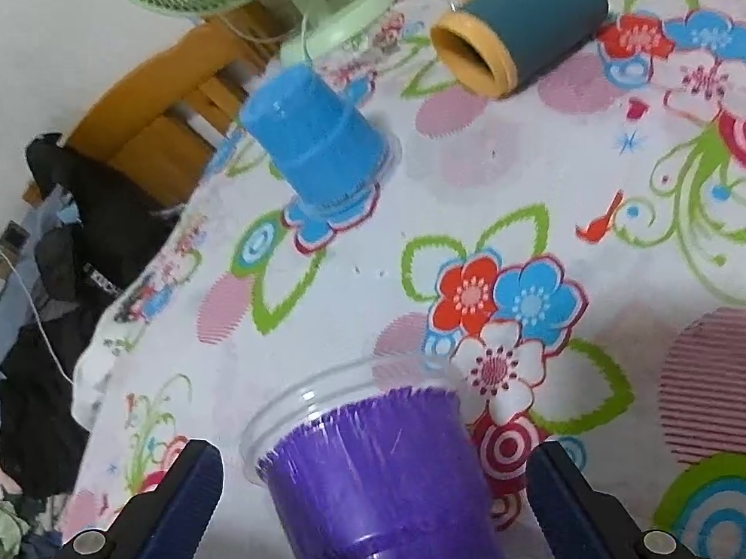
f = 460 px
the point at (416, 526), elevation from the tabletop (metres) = 0.055
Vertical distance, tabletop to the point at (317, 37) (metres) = 0.017
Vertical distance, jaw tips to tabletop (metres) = 0.047
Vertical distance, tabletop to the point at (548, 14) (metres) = 0.037
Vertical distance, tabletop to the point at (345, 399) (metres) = 0.069
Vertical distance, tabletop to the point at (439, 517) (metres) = 0.051
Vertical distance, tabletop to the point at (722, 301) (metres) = 0.000
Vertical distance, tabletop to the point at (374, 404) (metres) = 0.066
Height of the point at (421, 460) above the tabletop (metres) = 0.055
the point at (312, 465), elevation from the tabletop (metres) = 0.068
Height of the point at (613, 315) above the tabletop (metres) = 0.000
